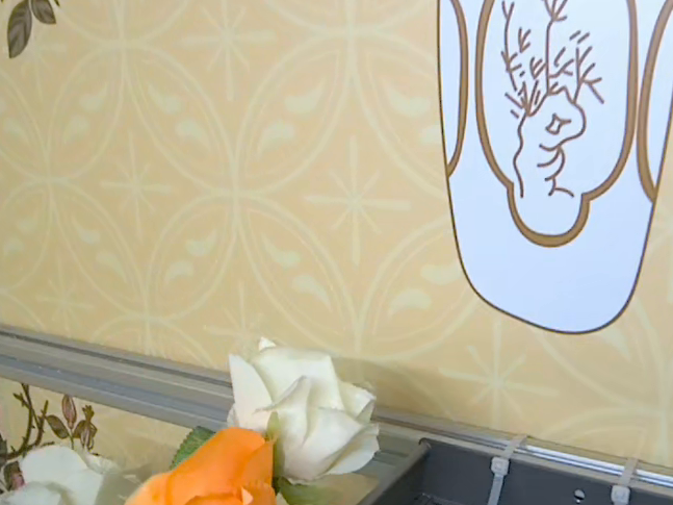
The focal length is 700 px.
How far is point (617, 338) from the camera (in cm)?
36.7
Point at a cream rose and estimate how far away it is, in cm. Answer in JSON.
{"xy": [296, 403], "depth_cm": 31.1}
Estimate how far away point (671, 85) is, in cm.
33.3
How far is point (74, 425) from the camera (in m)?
0.59
